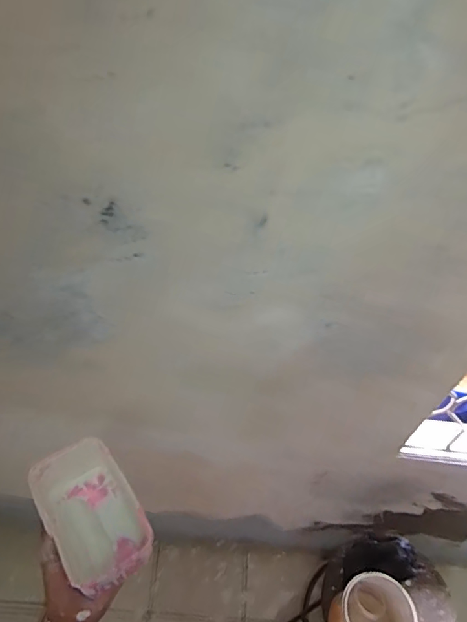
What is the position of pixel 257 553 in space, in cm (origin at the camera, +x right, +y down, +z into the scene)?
(8.1, 83.3, 160.5)

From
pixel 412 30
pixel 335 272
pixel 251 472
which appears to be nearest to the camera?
pixel 412 30

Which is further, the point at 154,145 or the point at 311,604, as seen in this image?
the point at 311,604

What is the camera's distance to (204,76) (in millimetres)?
452

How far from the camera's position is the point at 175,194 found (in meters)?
0.549

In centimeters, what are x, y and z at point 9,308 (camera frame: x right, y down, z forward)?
(-35.2, -0.5, 73.3)

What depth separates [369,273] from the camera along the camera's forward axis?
25.34 inches

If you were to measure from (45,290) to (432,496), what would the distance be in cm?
108.8

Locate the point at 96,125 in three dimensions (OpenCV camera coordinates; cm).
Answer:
(-14.8, -20.0, 50.3)

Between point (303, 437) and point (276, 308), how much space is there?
49.7cm

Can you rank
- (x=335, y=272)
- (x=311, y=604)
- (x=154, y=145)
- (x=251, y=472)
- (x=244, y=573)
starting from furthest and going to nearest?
1. (x=244, y=573)
2. (x=311, y=604)
3. (x=251, y=472)
4. (x=335, y=272)
5. (x=154, y=145)

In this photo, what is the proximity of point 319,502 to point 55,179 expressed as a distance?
3.663ft

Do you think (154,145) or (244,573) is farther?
(244,573)

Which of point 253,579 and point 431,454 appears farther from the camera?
point 253,579

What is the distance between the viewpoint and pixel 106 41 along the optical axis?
0.429 metres

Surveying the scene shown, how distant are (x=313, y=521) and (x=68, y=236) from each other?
1.178 meters

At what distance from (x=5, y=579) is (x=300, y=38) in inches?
69.56

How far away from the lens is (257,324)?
2.400 feet

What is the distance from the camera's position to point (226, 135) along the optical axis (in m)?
0.493

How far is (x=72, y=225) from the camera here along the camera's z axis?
1.986ft

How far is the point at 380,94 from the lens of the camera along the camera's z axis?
459 mm

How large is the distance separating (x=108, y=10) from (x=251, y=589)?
5.498 ft

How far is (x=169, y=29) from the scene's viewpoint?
42.3 cm
